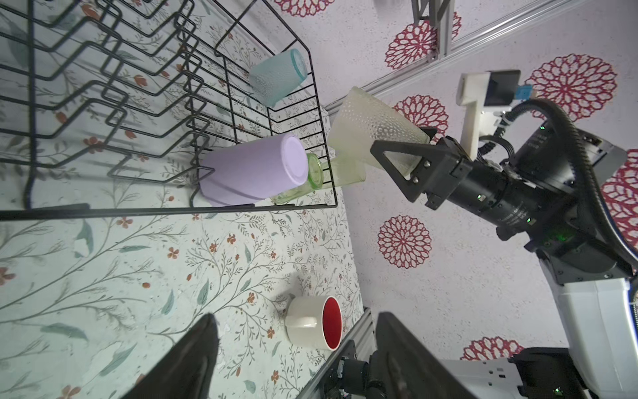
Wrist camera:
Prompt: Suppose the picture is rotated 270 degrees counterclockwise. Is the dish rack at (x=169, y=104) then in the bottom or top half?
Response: top

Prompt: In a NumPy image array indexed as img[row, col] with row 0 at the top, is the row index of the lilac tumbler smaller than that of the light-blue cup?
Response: no

